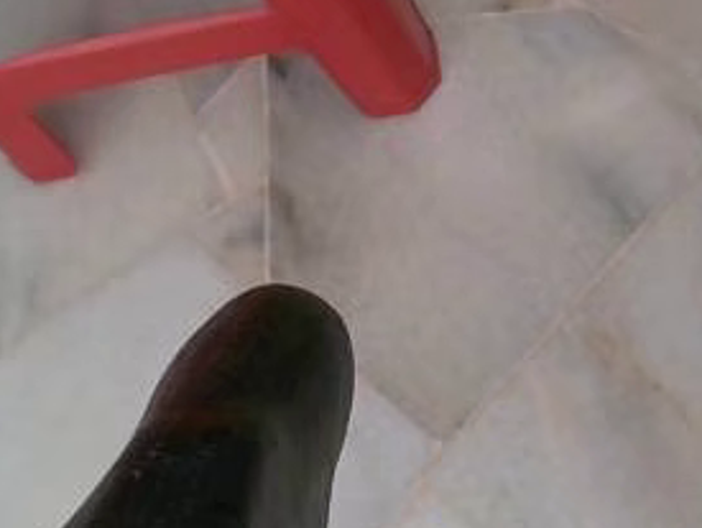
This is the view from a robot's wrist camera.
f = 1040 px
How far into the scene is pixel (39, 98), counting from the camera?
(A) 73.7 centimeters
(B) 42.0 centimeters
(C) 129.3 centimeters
A
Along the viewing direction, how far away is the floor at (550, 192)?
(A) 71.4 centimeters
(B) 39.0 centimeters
A
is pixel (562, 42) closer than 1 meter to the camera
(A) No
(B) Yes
B
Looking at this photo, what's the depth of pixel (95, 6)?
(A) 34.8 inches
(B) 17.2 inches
A
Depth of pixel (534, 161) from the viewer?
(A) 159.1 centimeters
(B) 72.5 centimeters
B
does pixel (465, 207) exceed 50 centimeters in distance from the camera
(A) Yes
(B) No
A
